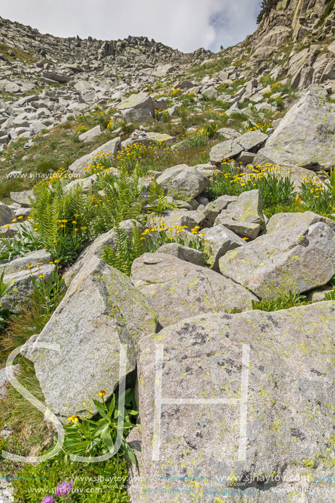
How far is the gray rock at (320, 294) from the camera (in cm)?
375.0
